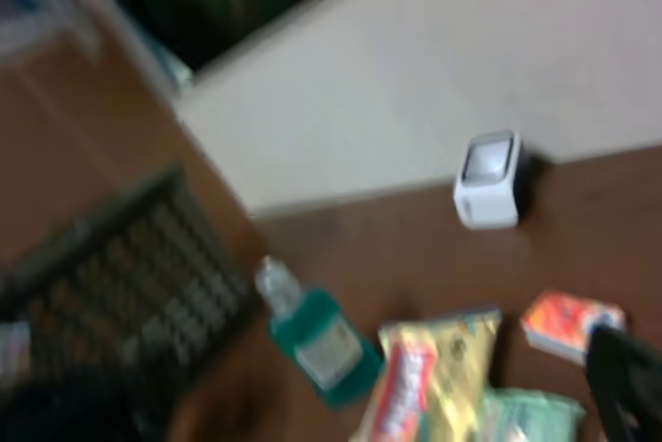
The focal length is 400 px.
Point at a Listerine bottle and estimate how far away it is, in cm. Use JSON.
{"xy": [316, 337], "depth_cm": 38.6}
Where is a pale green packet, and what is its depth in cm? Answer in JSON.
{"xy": [526, 415], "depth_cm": 29.4}
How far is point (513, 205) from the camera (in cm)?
51.7
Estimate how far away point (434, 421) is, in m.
0.32
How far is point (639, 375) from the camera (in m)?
0.07
